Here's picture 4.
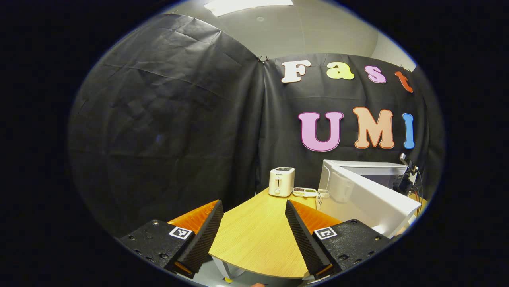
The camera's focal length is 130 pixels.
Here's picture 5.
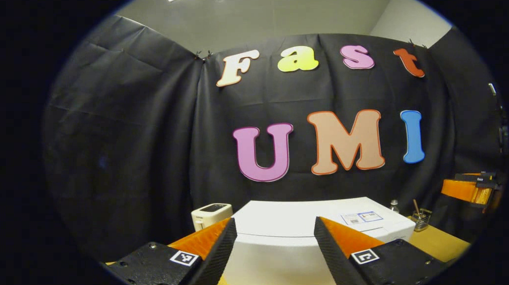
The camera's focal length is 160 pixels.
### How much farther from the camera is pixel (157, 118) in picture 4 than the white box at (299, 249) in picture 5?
6.5 inches

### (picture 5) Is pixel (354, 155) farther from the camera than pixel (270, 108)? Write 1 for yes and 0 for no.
0

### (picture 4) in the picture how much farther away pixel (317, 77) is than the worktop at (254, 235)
~19.4 inches

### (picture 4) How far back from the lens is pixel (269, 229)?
~12.7 inches

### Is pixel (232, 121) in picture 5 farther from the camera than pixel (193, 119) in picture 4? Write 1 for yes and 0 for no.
1

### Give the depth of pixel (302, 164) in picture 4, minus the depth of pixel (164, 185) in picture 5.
5.9 inches

